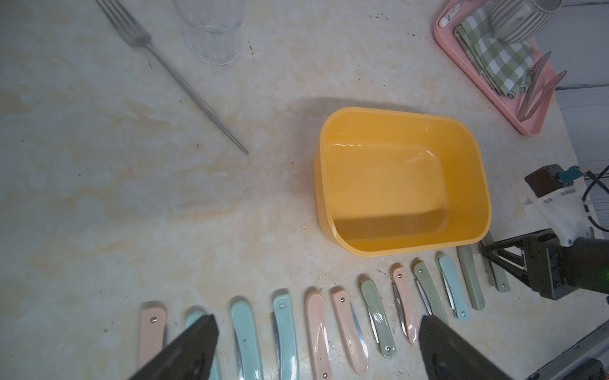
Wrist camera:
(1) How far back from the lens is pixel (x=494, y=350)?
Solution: The camera is 33.3 cm from pixel (x=494, y=350).
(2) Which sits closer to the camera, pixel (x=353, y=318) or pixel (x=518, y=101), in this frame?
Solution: Going with pixel (x=353, y=318).
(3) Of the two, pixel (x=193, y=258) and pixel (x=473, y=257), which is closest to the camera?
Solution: The closer one is pixel (x=193, y=258).
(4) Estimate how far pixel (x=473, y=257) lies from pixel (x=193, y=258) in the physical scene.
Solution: Looks like 41.8 cm.
